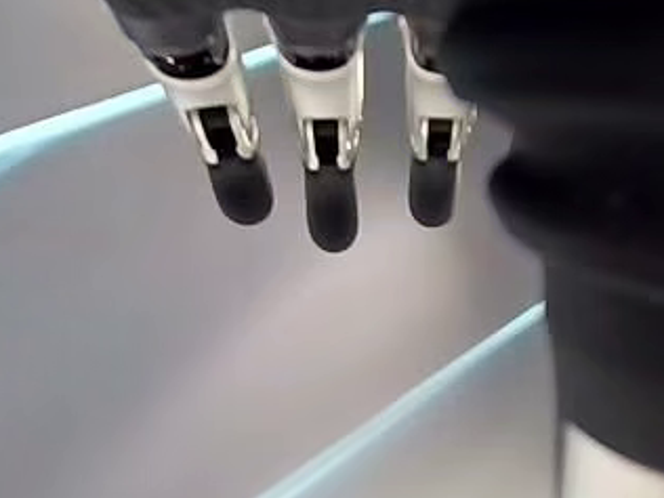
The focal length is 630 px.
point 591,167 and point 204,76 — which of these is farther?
point 204,76

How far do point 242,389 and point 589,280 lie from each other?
96.7 cm

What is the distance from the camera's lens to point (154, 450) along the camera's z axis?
0.947 meters

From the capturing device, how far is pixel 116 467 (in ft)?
3.059

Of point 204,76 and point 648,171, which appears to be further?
point 204,76

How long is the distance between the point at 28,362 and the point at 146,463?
0.711ft

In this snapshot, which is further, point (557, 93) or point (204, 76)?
point (204, 76)

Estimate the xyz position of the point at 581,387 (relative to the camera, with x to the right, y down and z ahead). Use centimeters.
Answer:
(3.0, 1.7, 7.2)

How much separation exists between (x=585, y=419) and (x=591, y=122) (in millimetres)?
39

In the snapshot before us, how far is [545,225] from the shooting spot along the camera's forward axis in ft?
0.195

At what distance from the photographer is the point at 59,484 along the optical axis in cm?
91.3

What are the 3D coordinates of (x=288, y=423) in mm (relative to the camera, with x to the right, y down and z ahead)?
(-67, 278, 998)

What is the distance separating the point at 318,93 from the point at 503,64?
4.13 inches

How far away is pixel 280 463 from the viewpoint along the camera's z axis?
0.984 metres

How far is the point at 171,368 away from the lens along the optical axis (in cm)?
97.4

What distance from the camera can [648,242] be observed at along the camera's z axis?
0.058 meters

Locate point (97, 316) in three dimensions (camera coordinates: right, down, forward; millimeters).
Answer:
(-339, 102, 966)

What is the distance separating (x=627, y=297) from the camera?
63 mm

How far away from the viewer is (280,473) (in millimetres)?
981

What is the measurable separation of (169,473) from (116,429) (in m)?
0.100
